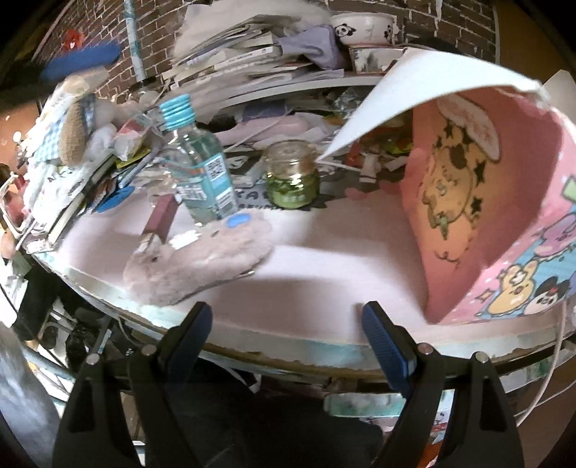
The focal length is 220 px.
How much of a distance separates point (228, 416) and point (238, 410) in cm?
1.5

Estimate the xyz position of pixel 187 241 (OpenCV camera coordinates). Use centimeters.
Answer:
(-6.5, -0.2, 13.2)

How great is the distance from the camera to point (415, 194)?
15.9cm

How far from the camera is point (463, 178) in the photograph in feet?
0.301

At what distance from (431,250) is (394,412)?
11.2 cm

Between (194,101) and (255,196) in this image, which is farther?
(194,101)

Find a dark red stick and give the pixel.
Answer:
[162,219]

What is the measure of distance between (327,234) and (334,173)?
0.092 m

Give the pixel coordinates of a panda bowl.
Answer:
[364,28]

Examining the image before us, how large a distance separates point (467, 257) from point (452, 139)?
0.248 feet

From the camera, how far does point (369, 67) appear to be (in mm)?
224

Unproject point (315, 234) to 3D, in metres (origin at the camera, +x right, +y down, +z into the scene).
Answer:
(0.022, -0.008, 0.170)

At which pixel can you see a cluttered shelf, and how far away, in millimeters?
[273,86], 265 millimeters

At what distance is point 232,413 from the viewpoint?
20.1 centimetres

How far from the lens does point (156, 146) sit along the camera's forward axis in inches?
13.70

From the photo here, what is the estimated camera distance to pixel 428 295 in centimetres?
12.3

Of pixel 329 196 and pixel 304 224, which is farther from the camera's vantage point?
pixel 329 196

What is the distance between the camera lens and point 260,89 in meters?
0.270

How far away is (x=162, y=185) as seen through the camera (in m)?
0.244

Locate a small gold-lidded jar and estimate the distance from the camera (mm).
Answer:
(292, 176), 169 mm

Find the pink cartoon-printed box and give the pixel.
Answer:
(504,223)

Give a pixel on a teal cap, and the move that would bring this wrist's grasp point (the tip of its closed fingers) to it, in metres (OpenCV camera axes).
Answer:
(178,112), offset (-0.068, -0.117, -0.024)
